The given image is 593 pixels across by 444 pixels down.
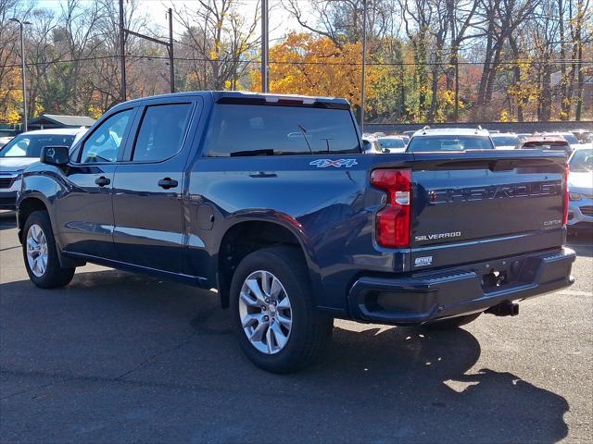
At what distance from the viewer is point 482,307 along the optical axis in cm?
410

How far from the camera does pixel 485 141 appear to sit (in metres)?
12.3

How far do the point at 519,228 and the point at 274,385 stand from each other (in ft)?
6.39

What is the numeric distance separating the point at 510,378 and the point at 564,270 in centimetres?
87

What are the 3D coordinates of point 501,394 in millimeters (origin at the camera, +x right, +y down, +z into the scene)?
(1311, 1104, 4160)

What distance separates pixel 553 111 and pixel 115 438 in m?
57.0

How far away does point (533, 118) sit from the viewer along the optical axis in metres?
58.8

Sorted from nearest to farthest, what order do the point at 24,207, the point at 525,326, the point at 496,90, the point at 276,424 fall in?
the point at 276,424
the point at 525,326
the point at 24,207
the point at 496,90

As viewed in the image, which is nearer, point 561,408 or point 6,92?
point 561,408

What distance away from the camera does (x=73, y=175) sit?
646 cm

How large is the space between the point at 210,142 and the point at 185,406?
2.11 m

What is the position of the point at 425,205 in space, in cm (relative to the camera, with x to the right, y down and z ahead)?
(76, -10, 383)

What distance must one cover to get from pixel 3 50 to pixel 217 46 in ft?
115

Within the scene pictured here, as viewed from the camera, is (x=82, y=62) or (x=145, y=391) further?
(x=82, y=62)

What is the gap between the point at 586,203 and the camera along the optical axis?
10250 mm

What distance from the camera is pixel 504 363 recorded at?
4.73 meters

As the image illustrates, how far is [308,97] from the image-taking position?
5793mm

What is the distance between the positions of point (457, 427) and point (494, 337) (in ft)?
5.97

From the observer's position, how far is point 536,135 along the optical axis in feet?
70.0

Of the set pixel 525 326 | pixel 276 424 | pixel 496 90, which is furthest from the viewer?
pixel 496 90

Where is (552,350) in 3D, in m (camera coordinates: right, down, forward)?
(1.97, 0.99, 5.02)

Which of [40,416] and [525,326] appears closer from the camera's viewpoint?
[40,416]

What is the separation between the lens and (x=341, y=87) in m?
41.9
